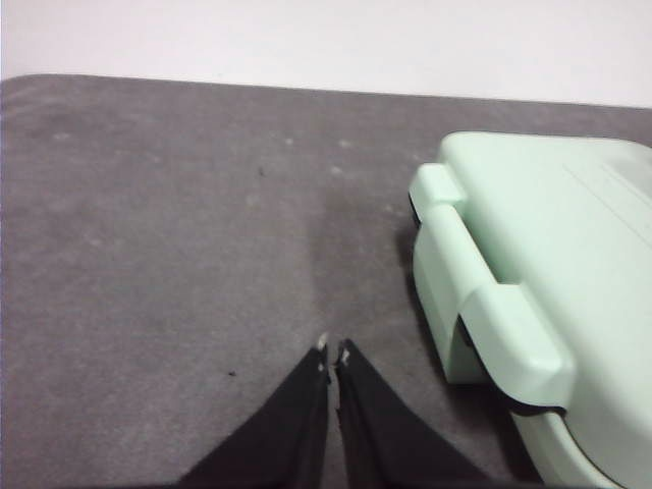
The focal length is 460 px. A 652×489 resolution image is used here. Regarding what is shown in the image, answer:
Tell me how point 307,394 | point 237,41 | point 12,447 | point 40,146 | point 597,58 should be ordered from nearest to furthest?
point 307,394
point 12,447
point 40,146
point 237,41
point 597,58

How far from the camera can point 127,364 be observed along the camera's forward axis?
25.1cm

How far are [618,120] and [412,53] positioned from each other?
1.038 ft

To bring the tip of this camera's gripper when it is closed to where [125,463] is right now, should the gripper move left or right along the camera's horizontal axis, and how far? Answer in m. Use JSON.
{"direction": "left", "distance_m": 0.094}

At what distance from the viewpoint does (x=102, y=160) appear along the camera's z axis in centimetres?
44.1

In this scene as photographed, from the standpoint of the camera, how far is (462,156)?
0.305 metres

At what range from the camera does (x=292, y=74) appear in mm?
665

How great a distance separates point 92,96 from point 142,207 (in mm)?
291

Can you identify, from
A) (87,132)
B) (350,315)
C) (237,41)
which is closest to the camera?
(350,315)

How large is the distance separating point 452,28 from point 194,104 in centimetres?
37.1

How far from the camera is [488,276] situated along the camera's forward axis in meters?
0.220

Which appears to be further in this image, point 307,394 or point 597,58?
point 597,58

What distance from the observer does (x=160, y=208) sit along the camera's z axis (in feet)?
1.250

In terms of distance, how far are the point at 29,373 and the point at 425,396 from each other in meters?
0.209

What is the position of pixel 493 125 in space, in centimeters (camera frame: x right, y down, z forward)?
(21.2, -15.8, 61.6)

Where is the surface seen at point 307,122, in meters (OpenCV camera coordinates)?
(-0.033, -0.151, 0.572)

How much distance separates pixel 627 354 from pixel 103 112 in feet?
1.845

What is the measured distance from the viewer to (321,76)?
0.671 m

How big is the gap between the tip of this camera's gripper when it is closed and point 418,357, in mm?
163

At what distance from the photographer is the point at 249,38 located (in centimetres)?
63.0

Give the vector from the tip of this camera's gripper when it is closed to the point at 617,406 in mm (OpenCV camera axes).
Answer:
(95, 25, 34)

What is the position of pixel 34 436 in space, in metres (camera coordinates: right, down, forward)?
(-0.138, 0.089, 0.214)

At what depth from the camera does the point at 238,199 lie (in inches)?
15.97

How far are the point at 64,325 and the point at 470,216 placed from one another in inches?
9.60

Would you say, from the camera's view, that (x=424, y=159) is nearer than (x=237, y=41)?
Yes

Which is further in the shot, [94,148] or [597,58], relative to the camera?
[597,58]

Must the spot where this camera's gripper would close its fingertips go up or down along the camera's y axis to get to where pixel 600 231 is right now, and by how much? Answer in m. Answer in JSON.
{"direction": "up", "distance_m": 0.036}
